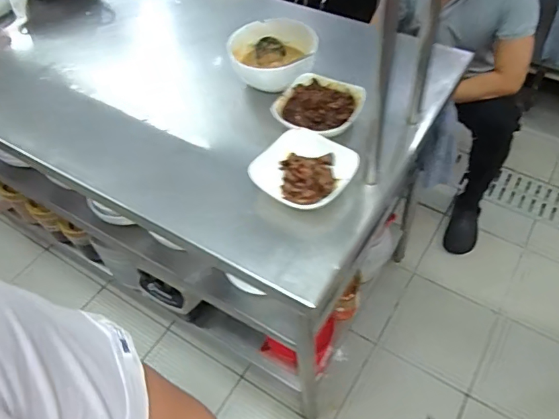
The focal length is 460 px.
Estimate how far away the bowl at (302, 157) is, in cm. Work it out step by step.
Endpoints: (268, 147), (340, 194)
Physical size: about 14.7 cm
Apparent size = sqrt((340 - 268)^2 + (194 - 147)^2) = 86 px
Distance from the camera = focal length * physical size / apparent size = 460 * 14.7 / 86 = 78.6 cm
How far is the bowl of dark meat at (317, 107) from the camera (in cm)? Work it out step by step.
Endpoints: (277, 98), (355, 119)
Physical size: about 15.2 cm
Apparent size = sqrt((355 - 277)^2 + (119 - 98)^2) = 81 px
Distance from the camera = focal length * physical size / apparent size = 460 * 15.2 / 81 = 86.3 cm
